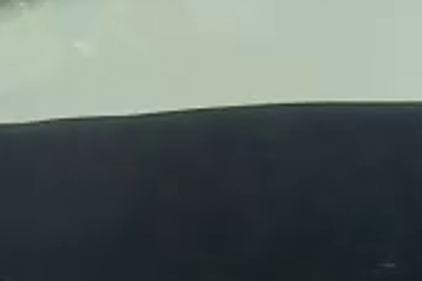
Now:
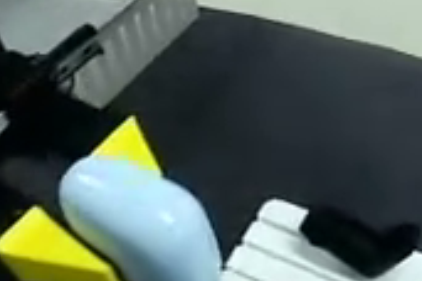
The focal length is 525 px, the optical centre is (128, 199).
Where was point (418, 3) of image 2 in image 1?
[231, 32]
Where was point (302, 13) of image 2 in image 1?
[123, 79]
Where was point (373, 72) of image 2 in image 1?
[36, 148]
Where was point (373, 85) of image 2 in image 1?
[33, 160]
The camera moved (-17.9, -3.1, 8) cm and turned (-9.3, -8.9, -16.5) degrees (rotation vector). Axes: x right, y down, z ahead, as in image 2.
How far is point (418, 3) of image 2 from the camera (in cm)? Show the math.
Match in image 1: (231, 32)
Lens distortion: too large to triangulate
Estimated depth ≈ 157.8 cm
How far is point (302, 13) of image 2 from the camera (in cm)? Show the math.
Match in image 1: (123, 79)
Lens distortion: too large to triangulate
Estimated depth ≈ 171.2 cm
